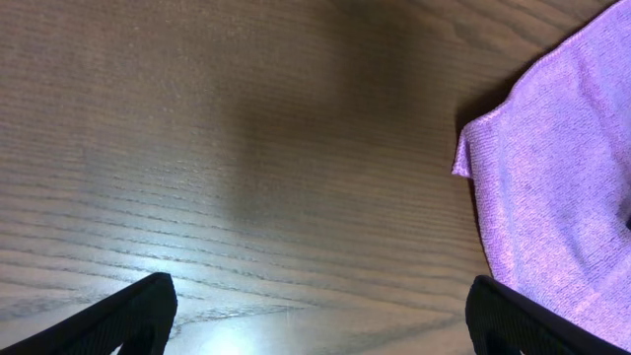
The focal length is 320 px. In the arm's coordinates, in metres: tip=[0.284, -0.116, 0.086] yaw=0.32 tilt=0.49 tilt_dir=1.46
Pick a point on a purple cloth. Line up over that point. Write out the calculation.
Purple cloth: at (544, 153)
Going straight down, the gripper lands at: (280, 232)
Offset right in the image ~ 0.179 m
Offset up in the image ~ 0.051 m
Image right, in the arm's axes = (cos(yaw), sin(yaw)) = (cos(0.32), sin(0.32)) = (0.949, 0.315)
Image up, in the arm's axes = (-sin(yaw), cos(yaw)) = (-0.315, 0.949)
Move = offset right * image right + offset up * image up = 0.179 * (0.949, 0.315) + 0.051 * (-0.315, 0.949) = (0.154, 0.105) m
Target = tip + move = (0.284, -0.116) + (0.154, 0.105) = (0.438, -0.011) m
Distance to move = sqrt(0.154**2 + 0.105**2) = 0.186 m
Lined up to begin with (within 0.02 m)? 0.186 >= 0.02, so no
